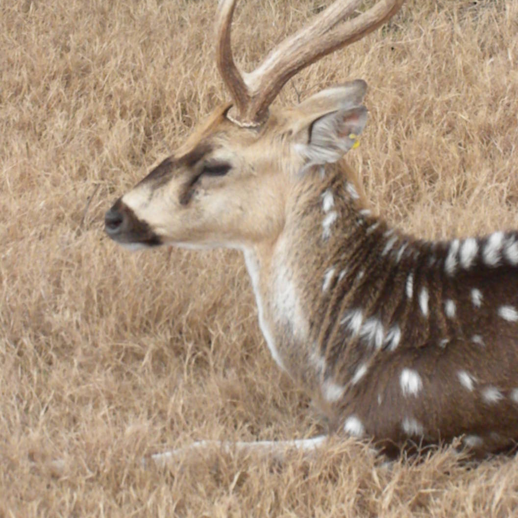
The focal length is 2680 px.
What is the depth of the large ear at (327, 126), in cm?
423.0
